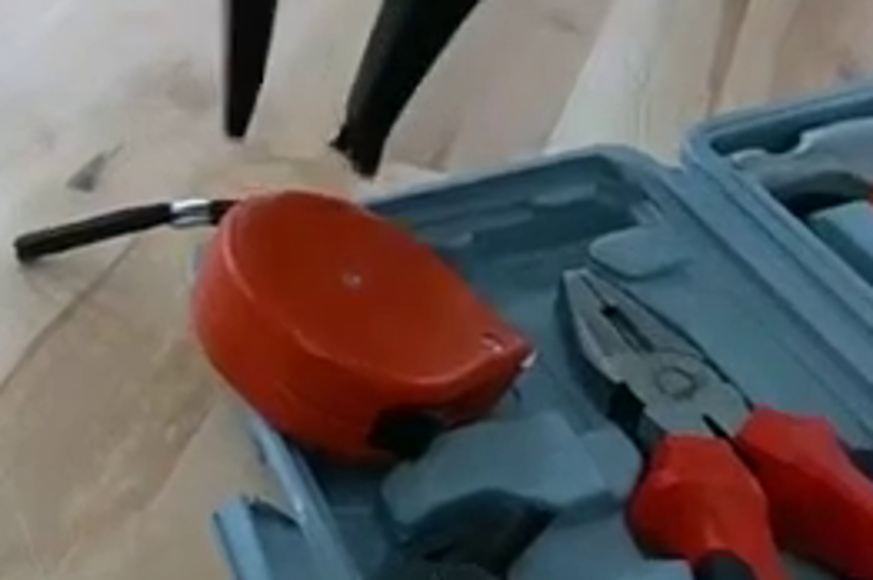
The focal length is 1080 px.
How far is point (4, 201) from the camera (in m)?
0.326
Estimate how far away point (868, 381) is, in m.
0.216
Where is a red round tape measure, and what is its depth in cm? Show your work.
Location: (358, 345)
Edge pixels: (225, 217), (445, 426)
Size in pixels = √((445 − 225)² + (426 − 217)²) = 303 px
Physical size ≈ 6.3 cm
Distance = focal length × physical size / size in pixels = 1080 × 6.3 / 303 = 22.5 cm
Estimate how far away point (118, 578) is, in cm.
23.6
